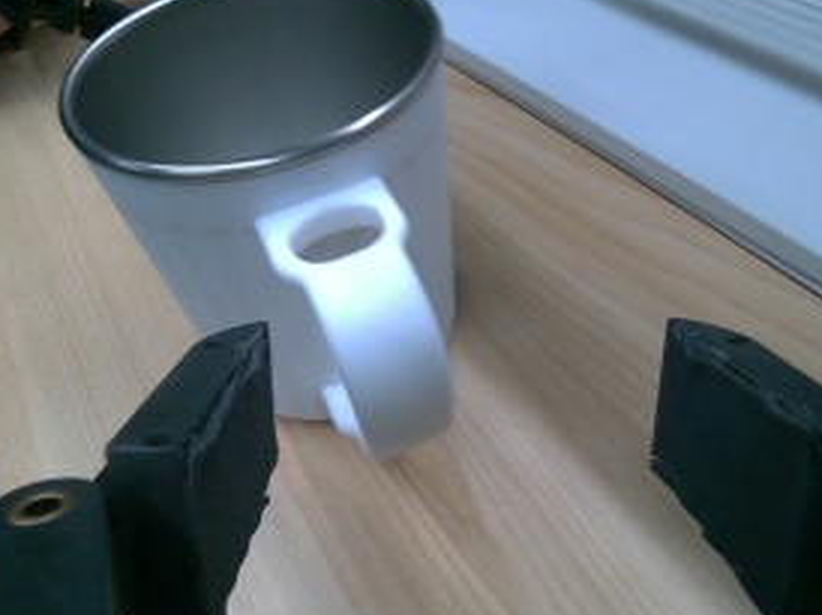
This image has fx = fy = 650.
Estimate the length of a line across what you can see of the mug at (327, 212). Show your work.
Physical size ≈ 7.3 cm
Opposite edges: (129, 222), (447, 207)
Size in pixels = √((447 - 129)² + (222 - 207)²) = 318 px
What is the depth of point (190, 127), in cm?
17.7
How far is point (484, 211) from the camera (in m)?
0.25
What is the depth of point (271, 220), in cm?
12.9
